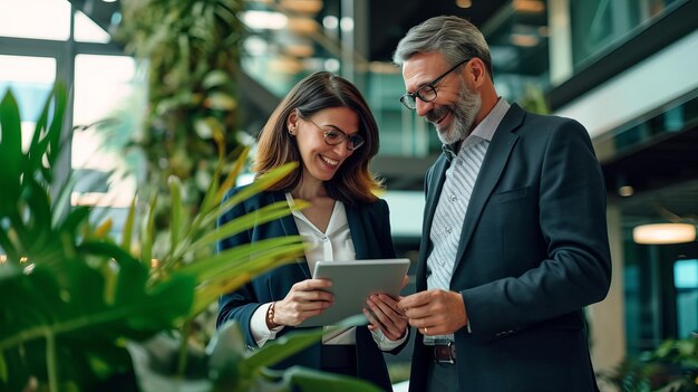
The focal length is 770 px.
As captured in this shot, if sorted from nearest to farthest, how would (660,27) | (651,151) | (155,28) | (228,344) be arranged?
(228,344) → (155,28) → (660,27) → (651,151)

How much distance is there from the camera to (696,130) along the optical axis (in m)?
5.71

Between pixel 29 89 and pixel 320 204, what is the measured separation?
2087 millimetres

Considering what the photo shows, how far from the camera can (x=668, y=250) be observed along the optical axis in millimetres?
6496

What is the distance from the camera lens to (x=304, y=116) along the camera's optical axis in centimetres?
219

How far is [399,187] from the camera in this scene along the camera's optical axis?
10297 millimetres

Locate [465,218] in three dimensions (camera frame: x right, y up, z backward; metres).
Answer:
(0.29, -0.06, -1.93)

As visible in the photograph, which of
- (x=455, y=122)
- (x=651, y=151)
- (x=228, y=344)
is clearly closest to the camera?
(x=228, y=344)

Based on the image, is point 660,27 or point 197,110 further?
point 660,27

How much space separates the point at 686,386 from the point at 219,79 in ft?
11.2

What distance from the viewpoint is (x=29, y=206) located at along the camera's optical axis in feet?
2.39

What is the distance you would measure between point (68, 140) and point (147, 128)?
359cm

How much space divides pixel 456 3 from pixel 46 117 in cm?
1207

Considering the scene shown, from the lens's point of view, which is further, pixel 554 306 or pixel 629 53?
pixel 629 53

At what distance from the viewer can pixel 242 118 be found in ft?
15.1

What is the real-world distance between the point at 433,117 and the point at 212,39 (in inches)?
100

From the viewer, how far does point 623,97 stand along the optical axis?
6.15 meters

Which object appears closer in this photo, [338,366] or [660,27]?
[338,366]

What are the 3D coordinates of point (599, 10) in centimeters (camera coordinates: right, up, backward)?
(223, 165, -686)

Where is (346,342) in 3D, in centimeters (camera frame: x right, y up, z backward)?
(-1, -39, -204)

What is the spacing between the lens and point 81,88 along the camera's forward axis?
4.07 meters

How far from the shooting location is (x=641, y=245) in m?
7.11

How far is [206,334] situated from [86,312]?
11.9 ft
